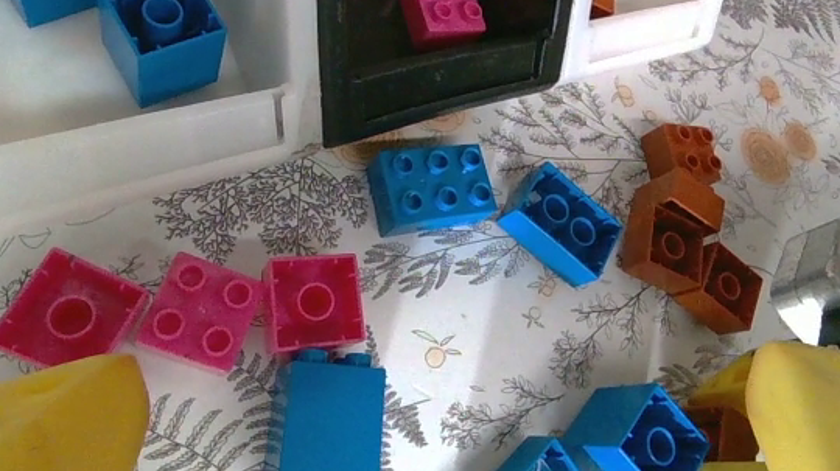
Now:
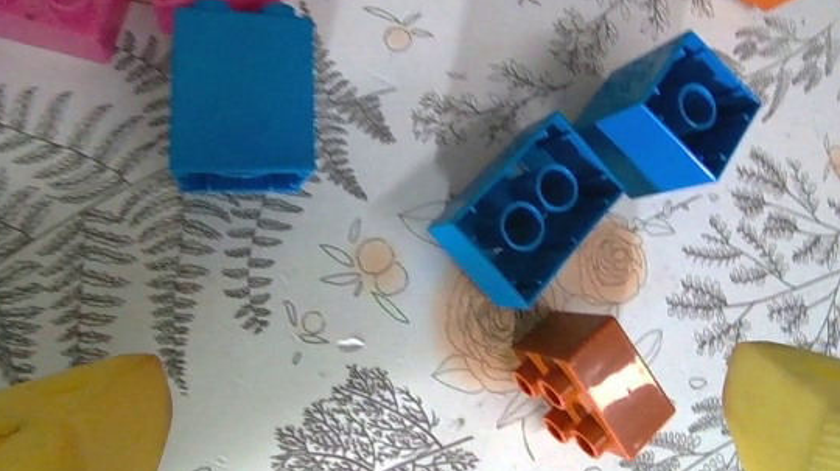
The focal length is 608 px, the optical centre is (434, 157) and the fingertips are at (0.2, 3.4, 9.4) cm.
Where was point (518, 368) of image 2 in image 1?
out of view
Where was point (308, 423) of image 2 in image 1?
out of view
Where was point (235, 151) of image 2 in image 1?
out of view
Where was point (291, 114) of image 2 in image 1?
[364, 448]
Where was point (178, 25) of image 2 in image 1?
[290, 372]
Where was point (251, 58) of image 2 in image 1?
[341, 402]
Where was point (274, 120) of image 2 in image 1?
[351, 453]
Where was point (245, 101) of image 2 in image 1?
[333, 438]
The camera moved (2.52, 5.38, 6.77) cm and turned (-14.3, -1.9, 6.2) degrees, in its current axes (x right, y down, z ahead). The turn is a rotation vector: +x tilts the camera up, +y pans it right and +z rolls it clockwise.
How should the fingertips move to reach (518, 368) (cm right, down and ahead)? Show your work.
Match in image 1: out of view, so can't triangulate
Depth ≈ 17.2 cm
Right of the camera = (x - centre x) * depth / focal length = (518 - 434) * 17.2 / 608 = 2.4 cm
Down from the camera = (y - centre y) * depth / focal length = (368 - 157) * 17.2 / 608 = 6.0 cm
Offset = (right, down, depth) - fingertips = (2.4, 6.0, 17.2) - (0.2, 3.4, 9.4) = (2.2, 2.6, 7.8) cm
Between the fingers? no
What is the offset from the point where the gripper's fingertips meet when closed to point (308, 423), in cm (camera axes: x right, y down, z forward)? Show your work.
Match in image 1: out of view, so can't triangulate
Depth ≈ 15.8 cm
Right of the camera = (x - centre x) * depth / focal length = (308 - 434) * 15.8 / 608 = -3.3 cm
Down from the camera = (y - centre y) * depth / focal length = (423 - 157) * 15.8 / 608 = 6.9 cm
Offset = (right, down, depth) - fingertips = (-3.3, 6.9, 15.8) - (0.2, 3.4, 9.4) = (-3.5, 3.5, 6.4) cm
Between the fingers? no
